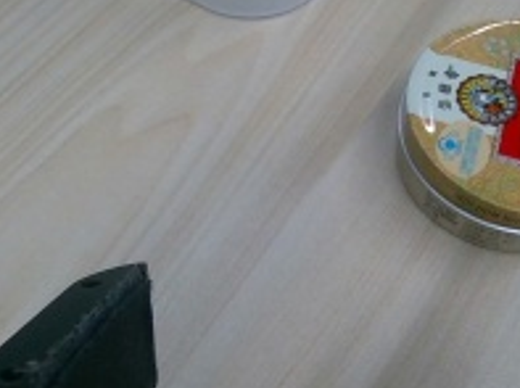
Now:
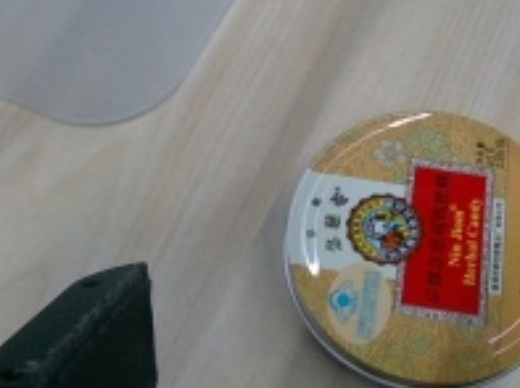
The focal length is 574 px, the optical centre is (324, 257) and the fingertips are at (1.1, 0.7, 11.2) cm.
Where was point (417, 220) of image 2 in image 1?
[515, 97]
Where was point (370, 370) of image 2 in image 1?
[467, 201]
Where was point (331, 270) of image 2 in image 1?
[441, 122]
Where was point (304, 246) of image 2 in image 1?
[420, 103]
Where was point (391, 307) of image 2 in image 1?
[490, 155]
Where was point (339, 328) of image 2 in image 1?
[445, 163]
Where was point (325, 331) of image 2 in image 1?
[434, 164]
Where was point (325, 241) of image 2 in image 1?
[438, 101]
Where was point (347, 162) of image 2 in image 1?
[460, 48]
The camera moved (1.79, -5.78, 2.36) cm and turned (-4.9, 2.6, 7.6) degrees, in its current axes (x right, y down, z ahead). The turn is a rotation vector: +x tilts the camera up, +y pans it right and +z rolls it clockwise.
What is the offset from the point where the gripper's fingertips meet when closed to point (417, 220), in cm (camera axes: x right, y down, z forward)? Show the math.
In image 1: (515, 97)
Lens distortion: small
Without the rotation = (515, 97) rotated by (4.9, -2.6, -7.6) degrees = (465, 22)
Disparity in y = 22 - 220 = -198 px
Pixels from centre = 22 - 257 = -235 px
Depth = (focal length * move down - pixels from centre * move ahead) / disparity = (574 * (-5.78) - (-235) * 2.36) / (-198) = (-3317.72 - (-554.6)) / (-198) = -2763.12 / (-198) = 14.0 cm
Right of the camera = (x - centre x) * depth / focal length = (417 - 324) * 14.0 / 574 = 2.3 cm
Down from the camera = (y - centre y) * depth / focal length = (220 - 257) * 14.0 / 574 = -0.9 cm
Offset = (right, down, depth) - fingertips = (2.3, -0.9, 14.0) - (1.1, 0.7, 11.2) = (1.2, -1.6, 2.8) cm
Between the fingers? no
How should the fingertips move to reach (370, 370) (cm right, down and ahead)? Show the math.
In image 1: (467, 201)
Lens distortion: small
Without the rotation = (467, 201) rotated by (4.9, -2.6, -7.6) degrees = (429, 135)
Disparity in y = 135 - 370 = -235 px
Pixels from centre = 135 - 257 = -122 px
Depth = (focal length * move down - pixels from centre * move ahead) / disparity = (574 * (-5.78) - (-122) * 2.36) / (-235) = (-3317.72 - (-287.92)) / (-235) = -3029.8 / (-235) = 12.9 cm
Right of the camera = (x - centre x) * depth / focal length = (370 - 324) * 12.9 / 574 = 1.0 cm
Down from the camera = (y - centre y) * depth / focal length = (370 - 257) * 12.9 / 574 = 2.5 cm
Offset = (right, down, depth) - fingertips = (1.0, 2.5, 12.9) - (1.1, 0.7, 11.2) = (-0.1, 1.8, 1.7) cm
Between the fingers? no
